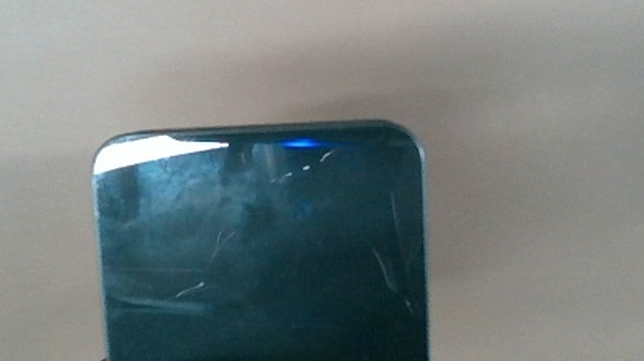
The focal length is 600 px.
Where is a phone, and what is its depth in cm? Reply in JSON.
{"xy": [261, 247], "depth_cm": 13.3}
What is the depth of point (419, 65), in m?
0.258
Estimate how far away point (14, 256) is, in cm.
25.5
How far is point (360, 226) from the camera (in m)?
0.132
